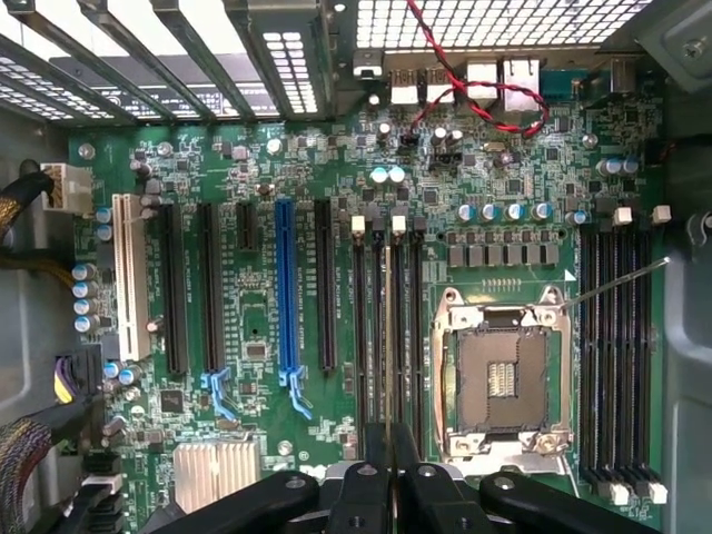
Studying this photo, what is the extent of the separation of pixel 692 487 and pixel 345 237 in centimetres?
22.6

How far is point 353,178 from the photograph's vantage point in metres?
0.237

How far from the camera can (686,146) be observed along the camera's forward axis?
8.73 inches

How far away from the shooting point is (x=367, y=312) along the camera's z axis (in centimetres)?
23.9

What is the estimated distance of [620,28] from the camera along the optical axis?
0.605ft

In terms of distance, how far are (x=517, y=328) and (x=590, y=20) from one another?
148 millimetres

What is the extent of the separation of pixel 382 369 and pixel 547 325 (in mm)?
93

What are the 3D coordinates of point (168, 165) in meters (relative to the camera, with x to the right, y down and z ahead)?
(-0.100, -0.058, 0.234)

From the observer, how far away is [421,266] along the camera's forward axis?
0.235 m

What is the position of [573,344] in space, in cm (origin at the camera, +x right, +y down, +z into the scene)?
(12.2, 4.0, 24.2)

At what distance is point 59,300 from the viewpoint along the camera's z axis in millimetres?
229

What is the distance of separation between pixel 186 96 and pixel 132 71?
0.082 feet

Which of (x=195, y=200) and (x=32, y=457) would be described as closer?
(x=32, y=457)

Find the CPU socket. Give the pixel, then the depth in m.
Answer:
[503, 377], 0.241 m

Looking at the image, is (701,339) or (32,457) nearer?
(32,457)

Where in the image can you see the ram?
[386,333]

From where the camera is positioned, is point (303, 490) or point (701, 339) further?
point (701, 339)

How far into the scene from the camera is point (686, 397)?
0.752 feet

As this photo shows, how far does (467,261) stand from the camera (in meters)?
0.236
